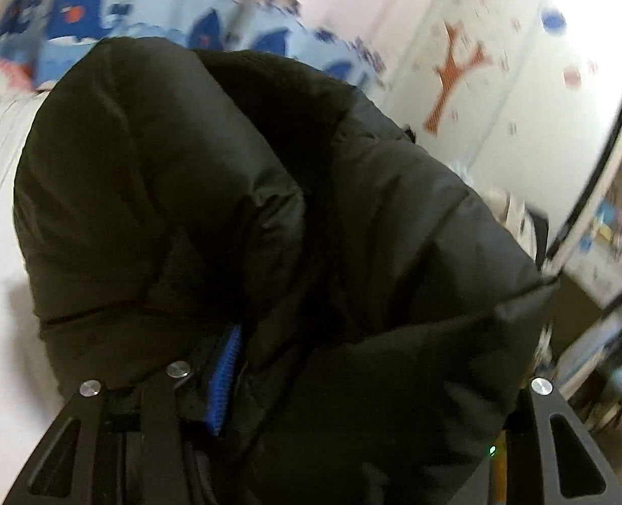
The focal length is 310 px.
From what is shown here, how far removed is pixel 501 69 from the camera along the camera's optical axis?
112.4 centimetres

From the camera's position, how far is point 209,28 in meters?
0.823

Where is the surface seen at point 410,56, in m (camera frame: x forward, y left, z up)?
(1.424, -0.561, 1.093)

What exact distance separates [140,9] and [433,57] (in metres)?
1.457

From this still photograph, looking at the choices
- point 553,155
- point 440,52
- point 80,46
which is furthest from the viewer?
point 440,52

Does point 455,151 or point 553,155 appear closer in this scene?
point 553,155

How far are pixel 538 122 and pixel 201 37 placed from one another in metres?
1.479

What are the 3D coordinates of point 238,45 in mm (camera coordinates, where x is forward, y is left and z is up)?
(824, 240, 670)

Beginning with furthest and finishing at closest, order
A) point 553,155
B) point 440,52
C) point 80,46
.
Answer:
point 440,52
point 553,155
point 80,46

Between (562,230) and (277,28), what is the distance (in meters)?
1.455

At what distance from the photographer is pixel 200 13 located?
75.4 centimetres

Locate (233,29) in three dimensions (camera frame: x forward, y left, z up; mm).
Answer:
(896, 292, 815)

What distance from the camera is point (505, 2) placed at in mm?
978

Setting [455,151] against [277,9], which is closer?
[277,9]

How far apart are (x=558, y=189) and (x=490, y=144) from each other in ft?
1.329

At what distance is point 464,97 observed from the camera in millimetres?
1300

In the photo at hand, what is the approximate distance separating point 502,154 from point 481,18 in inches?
30.85

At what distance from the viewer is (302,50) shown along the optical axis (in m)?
1.011

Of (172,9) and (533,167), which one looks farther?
(533,167)

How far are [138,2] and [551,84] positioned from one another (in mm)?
1721

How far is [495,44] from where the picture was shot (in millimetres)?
1105

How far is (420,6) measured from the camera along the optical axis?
1.186m

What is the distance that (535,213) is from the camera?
1068mm
